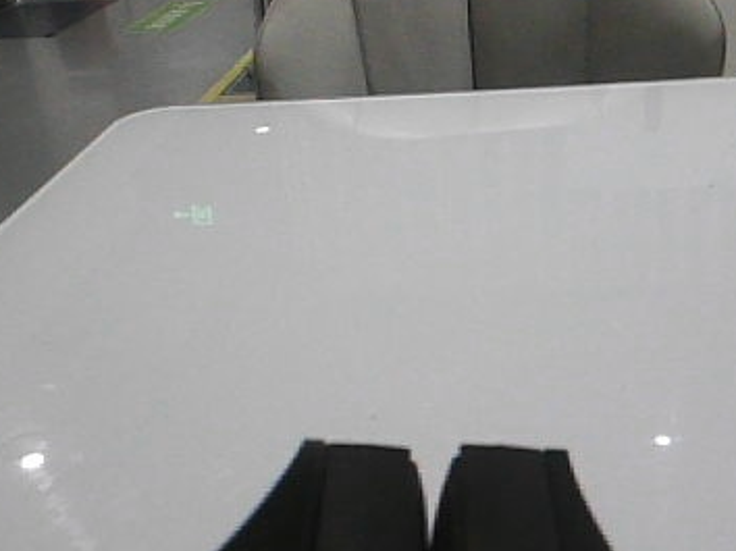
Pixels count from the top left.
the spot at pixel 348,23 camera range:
43 inches.
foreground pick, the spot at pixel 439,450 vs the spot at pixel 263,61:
The spot at pixel 439,450.
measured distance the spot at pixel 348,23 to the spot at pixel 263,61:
5 inches.
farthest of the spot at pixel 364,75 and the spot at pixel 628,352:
The spot at pixel 364,75.
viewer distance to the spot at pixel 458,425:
17 inches.
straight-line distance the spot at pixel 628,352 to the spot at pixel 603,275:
3 inches.
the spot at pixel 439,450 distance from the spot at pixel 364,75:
29 inches.
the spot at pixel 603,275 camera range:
21 inches.
